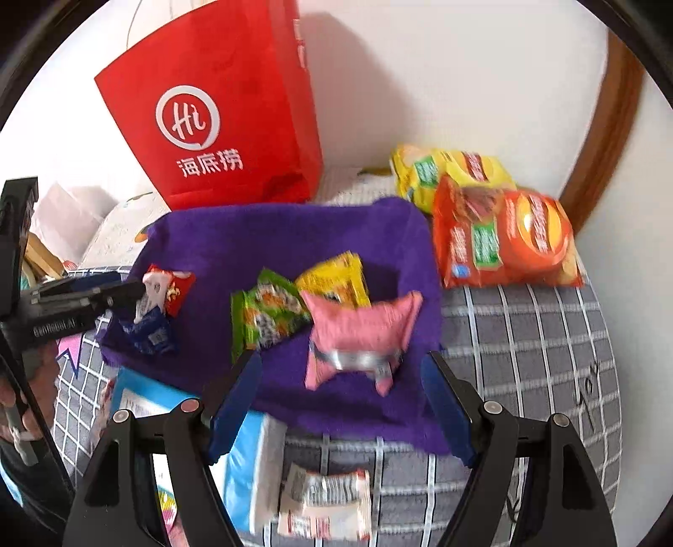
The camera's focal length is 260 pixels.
In this image, the depth of the point at 465,396 is roughly 7.5 cm.
From where the picture was taken, the point at 476,151 is about 32.9 cm away.
A straight line from the point at 465,396 to the point at 534,187 would be 48.6 cm long.
